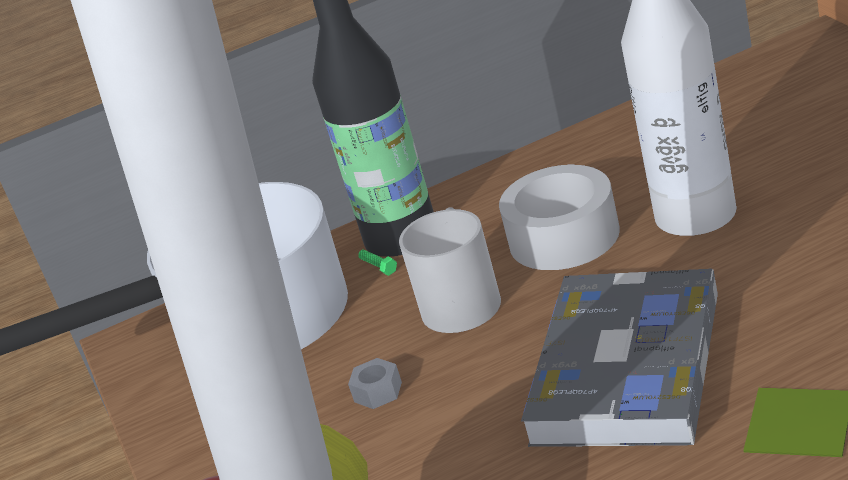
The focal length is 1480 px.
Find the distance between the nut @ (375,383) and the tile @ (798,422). Approximately 0.35 metres.
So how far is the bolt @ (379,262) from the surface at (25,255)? Approximately 2.33 metres.
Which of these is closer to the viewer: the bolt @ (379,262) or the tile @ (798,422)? The tile.
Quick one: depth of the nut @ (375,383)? Approximately 1.25 metres.
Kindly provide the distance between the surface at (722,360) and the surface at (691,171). Approximately 0.20 metres.
